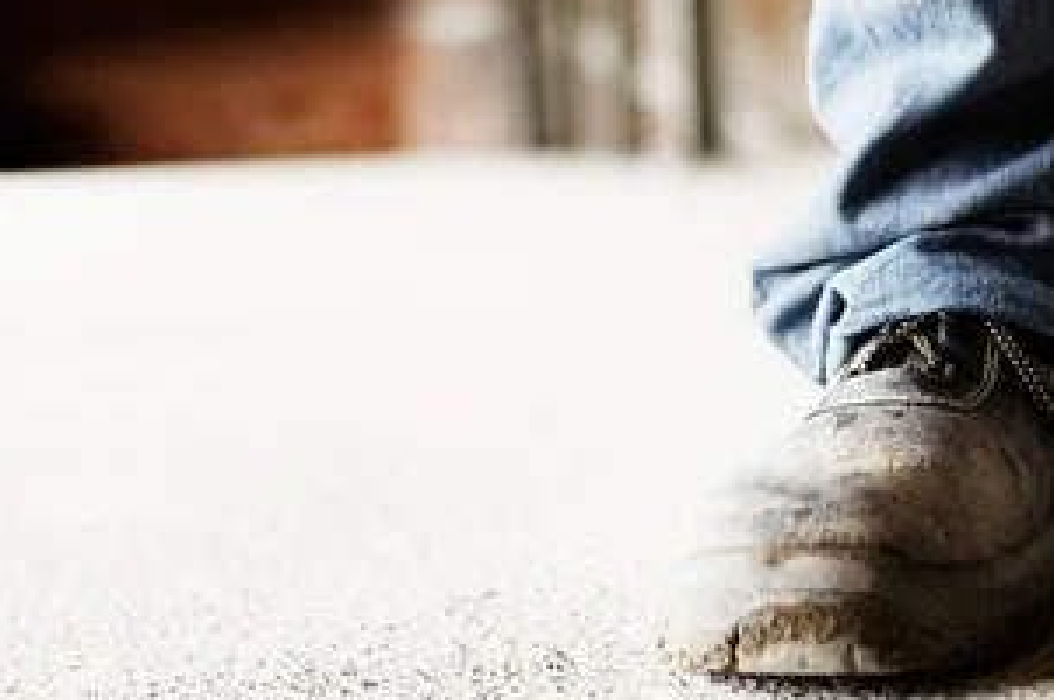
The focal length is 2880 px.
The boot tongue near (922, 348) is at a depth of 136 cm.
